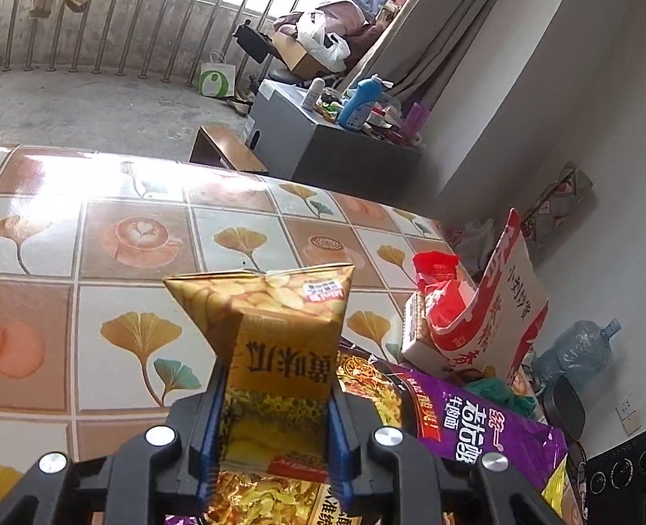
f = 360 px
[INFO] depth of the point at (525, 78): 3.5ft
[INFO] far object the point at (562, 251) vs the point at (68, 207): the point at (562, 251)
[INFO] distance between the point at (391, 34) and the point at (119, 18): 4.9ft
